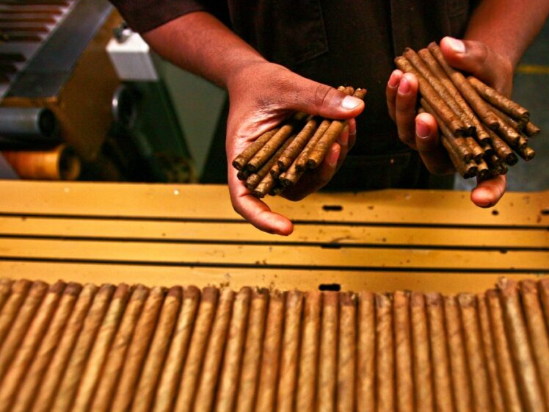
Looking at this photo, what's the depth of the cigar located at (466, 89)?
[1] 217.4 cm [2] 100.4 cm [3] 470.6 cm [4] 46.4 cm
[4] 46.4 cm
From the viewpoint of this shot, is the light tan cigar located at (500, 100) under 20 cm away?
[1] Yes [2] No
[2] No
What's the depth of the rolled cigar located at (440, 88) in this frame?
[1] 13.3 cm [2] 30.8 cm [3] 46.8 cm [4] 20.2 cm
[3] 46.8 cm
Please tell me the depth of point (250, 374) as seen from the camera.
[1] 19.0 cm [2] 34.7 cm [3] 63.4 cm
[2] 34.7 cm
